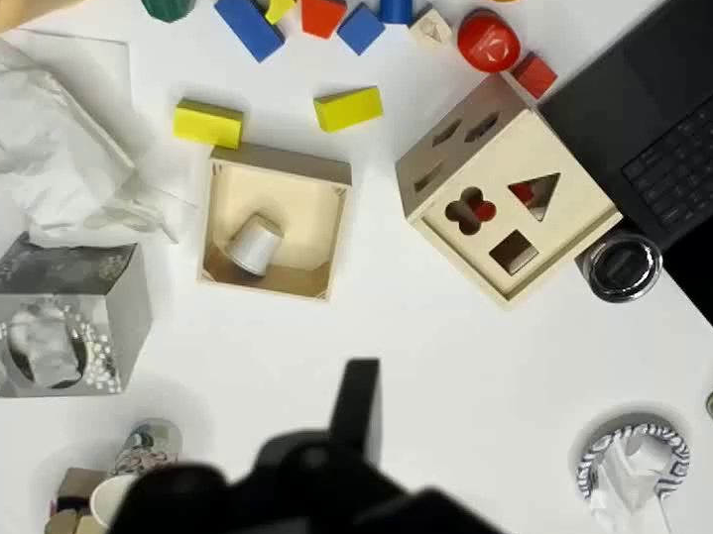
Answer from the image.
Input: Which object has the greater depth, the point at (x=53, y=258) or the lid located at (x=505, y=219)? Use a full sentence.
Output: Of the two, the point at (x=53, y=258) and the lid located at (x=505, y=219), the farther is the point at (x=53, y=258).
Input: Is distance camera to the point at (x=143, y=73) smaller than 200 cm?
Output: Yes.
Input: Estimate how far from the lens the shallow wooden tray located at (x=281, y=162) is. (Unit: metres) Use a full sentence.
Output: The distance between the lens and the shallow wooden tray located at (x=281, y=162) is 0.720 m.
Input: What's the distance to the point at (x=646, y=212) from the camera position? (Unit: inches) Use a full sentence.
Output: From the lens, the point at (x=646, y=212) is about 30.5 in away.
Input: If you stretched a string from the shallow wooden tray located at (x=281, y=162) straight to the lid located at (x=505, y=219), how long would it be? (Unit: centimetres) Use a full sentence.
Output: The real-world distance between the shallow wooden tray located at (x=281, y=162) and the lid located at (x=505, y=219) is approximately 22.6 cm.
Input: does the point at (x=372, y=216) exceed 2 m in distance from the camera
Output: No.
